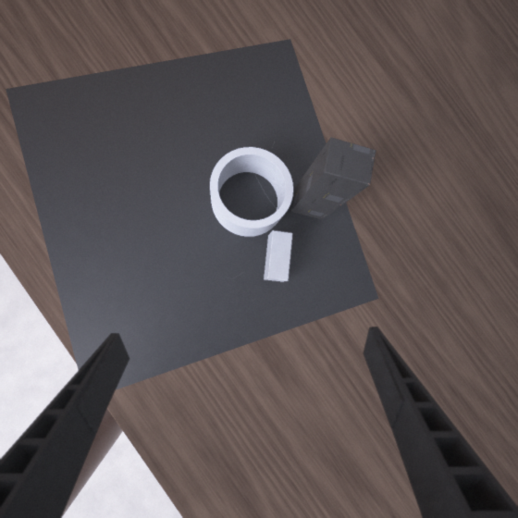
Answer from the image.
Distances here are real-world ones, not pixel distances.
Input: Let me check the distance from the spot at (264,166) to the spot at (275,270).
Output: 0.13 meters
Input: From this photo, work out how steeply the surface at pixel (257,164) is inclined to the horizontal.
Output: 90 deg
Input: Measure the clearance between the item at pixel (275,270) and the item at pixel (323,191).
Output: 0.04 meters
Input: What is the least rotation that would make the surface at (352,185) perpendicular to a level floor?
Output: 1 deg
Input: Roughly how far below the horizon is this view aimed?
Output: 80 deg
